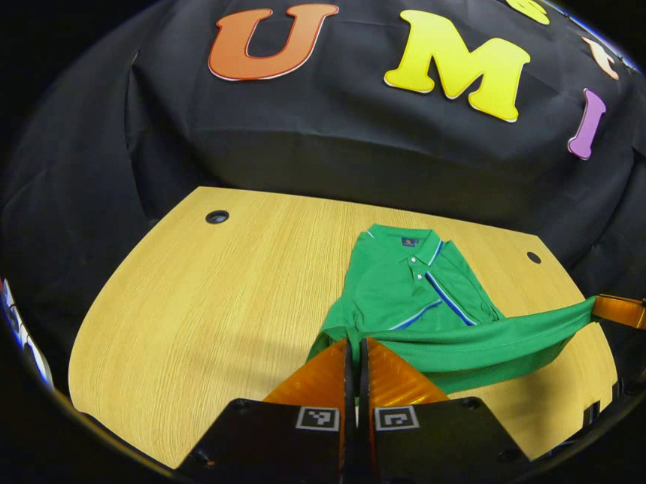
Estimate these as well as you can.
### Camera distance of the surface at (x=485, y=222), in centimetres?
57.0 cm.

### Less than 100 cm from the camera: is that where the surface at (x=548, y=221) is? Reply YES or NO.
YES

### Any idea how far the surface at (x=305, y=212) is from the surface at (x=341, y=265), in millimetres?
~187 mm

